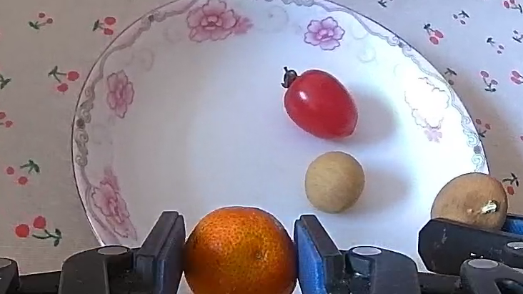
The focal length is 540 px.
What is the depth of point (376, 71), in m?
0.274
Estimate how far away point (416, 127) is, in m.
0.260
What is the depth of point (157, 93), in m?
0.242
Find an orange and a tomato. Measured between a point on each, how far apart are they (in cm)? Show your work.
Orange: at (238, 251), depth ≈ 13.4 cm
Tomato: at (317, 102), depth ≈ 24.2 cm
Difference across the image ≈ 5.2 cm
Depth difference = 24.2 − 13.4 = 10.8 cm
Total distance = √(difference across the image² + depth difference²) = √(5.2² + 10.8²) = 12.0 cm
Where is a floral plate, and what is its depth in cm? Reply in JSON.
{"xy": [182, 125], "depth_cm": 24.2}
